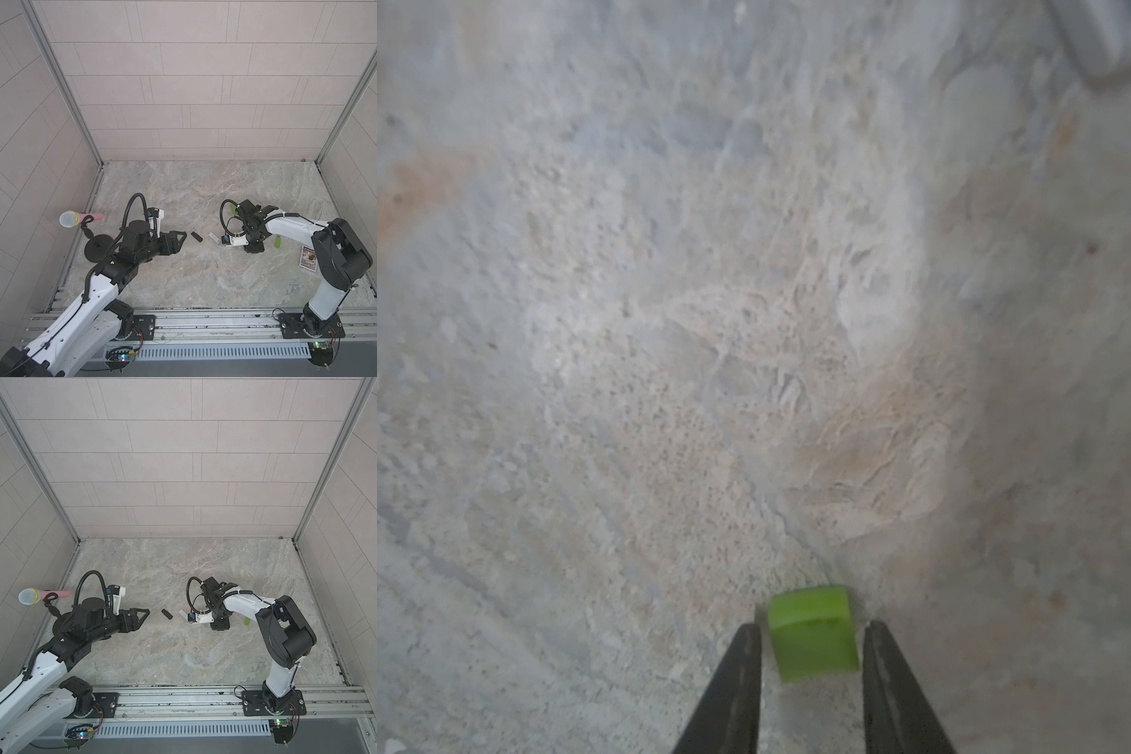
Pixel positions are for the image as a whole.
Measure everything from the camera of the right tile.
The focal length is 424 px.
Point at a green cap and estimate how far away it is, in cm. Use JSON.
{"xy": [814, 642], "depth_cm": 9.2}
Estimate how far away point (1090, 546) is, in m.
0.098
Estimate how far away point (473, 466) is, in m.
0.086
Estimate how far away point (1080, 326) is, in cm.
8.1
